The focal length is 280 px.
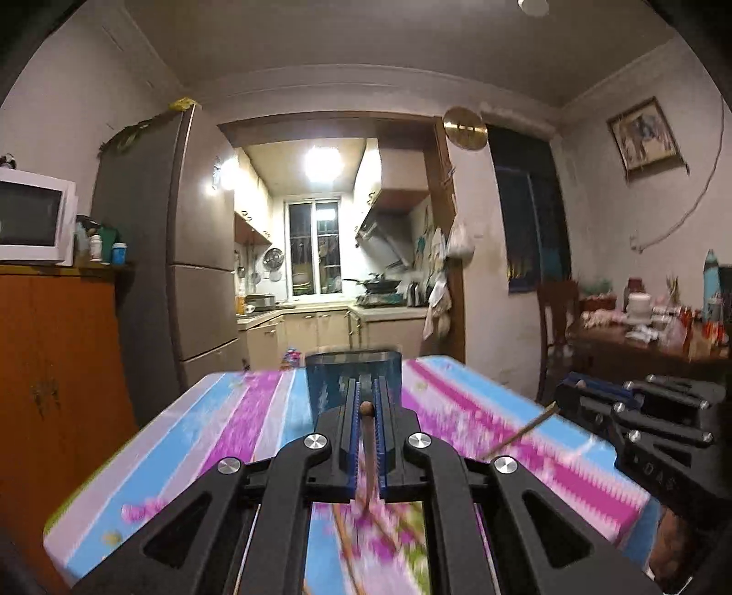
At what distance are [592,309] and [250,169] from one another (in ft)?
10.56

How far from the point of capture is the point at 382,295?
2446 mm

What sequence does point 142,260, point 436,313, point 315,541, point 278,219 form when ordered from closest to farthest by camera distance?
point 315,541 → point 142,260 → point 436,313 → point 278,219

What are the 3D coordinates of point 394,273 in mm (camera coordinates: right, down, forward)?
(312, -399, 2983)

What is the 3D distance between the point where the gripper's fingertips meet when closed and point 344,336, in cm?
319.5

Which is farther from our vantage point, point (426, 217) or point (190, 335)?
point (426, 217)

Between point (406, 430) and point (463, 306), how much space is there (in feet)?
5.49

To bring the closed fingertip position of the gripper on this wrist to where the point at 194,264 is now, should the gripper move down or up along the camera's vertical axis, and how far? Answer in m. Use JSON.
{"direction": "up", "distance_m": 0.216}

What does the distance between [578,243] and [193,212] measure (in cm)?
267.3

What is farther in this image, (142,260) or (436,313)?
(436,313)

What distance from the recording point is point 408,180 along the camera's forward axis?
72.93 inches

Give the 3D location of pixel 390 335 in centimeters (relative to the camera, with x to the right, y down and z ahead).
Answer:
(16.9, 16.3, 188.3)

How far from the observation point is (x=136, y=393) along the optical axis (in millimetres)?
829

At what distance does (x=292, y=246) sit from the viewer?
374.0 cm

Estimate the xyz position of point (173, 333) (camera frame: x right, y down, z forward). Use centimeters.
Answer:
(-68.0, 7.8, 83.2)

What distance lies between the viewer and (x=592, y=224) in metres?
1.74

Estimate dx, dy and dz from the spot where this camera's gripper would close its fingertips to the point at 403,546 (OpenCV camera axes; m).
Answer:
(0.037, 0.189, 0.067)

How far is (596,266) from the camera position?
178.2cm

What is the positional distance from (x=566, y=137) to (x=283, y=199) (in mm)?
3522

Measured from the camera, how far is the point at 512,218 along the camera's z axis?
175.4 centimetres

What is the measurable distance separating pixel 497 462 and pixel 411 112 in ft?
6.70

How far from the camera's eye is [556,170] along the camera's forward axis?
6.035 feet

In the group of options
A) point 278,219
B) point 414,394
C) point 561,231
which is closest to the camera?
point 414,394

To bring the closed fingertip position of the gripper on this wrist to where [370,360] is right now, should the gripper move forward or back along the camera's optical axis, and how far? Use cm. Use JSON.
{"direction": "forward", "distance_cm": 27.2}

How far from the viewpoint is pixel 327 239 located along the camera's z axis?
3.82 m

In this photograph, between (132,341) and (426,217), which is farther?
(426,217)

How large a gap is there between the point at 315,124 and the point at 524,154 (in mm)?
1654
